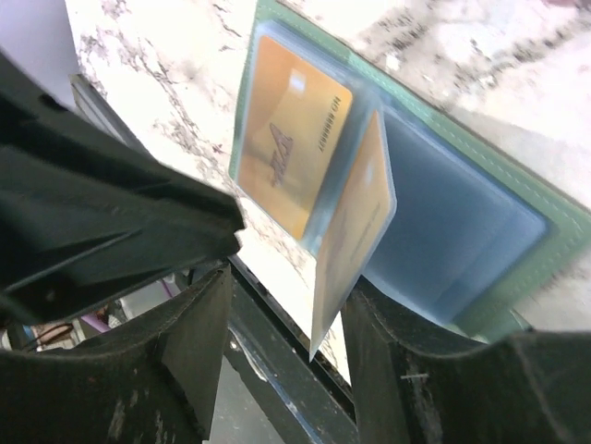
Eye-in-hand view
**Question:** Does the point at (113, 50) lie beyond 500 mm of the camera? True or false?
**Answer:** false

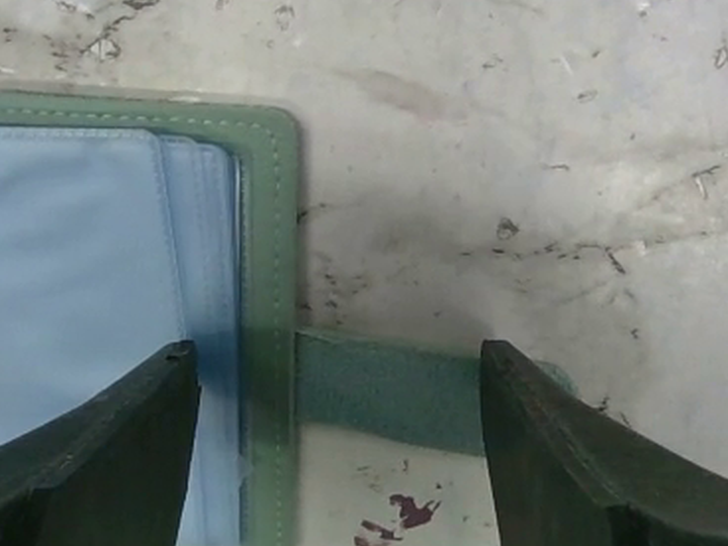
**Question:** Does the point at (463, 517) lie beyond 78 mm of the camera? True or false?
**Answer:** true

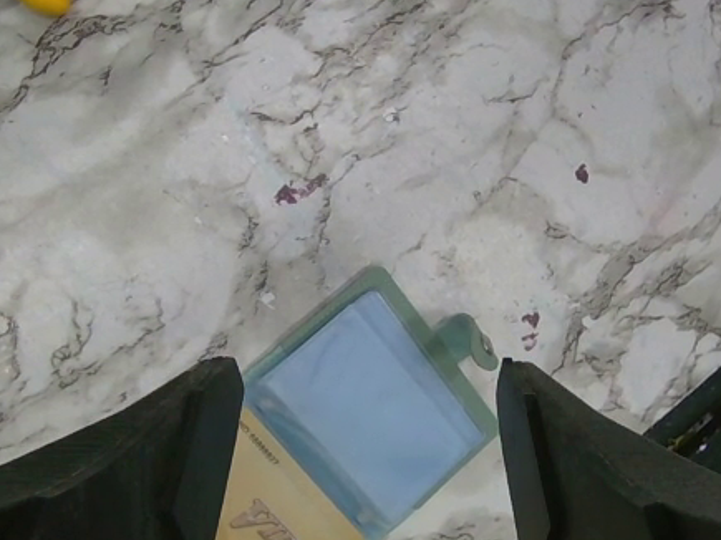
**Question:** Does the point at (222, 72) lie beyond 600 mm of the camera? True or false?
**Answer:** false

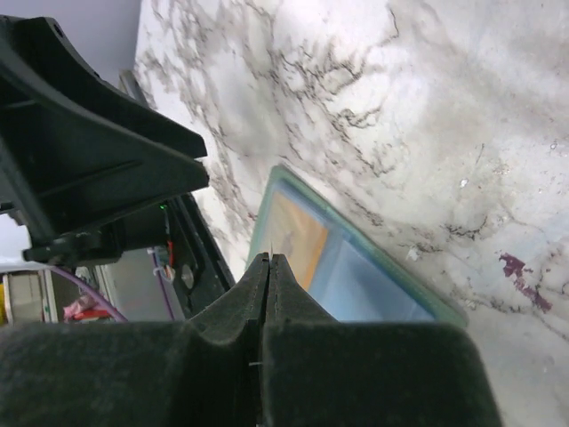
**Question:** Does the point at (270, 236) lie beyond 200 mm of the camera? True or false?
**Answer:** true

